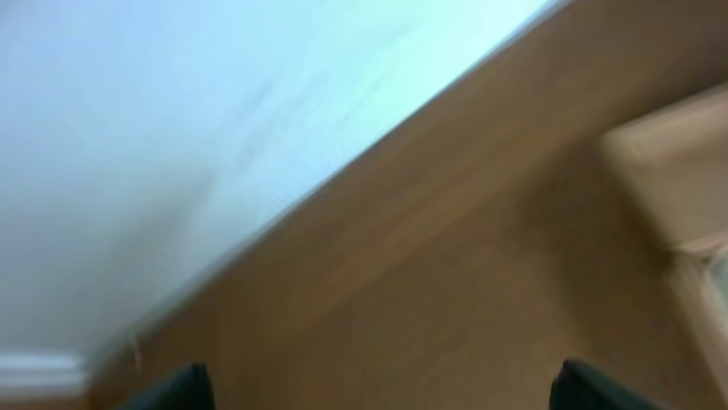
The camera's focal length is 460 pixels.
Say how far point <624, 96> is from point <95, 33>. I need it in inches.
18.6 inches
What's the z-distance of point <617, 352> from the camera (inches)?
15.1 inches
Find the distance between point <624, 96> and the camera. I need it in inches.
17.8 inches
i need the depth for point <673, 290>
I need it in inches.
14.9 inches
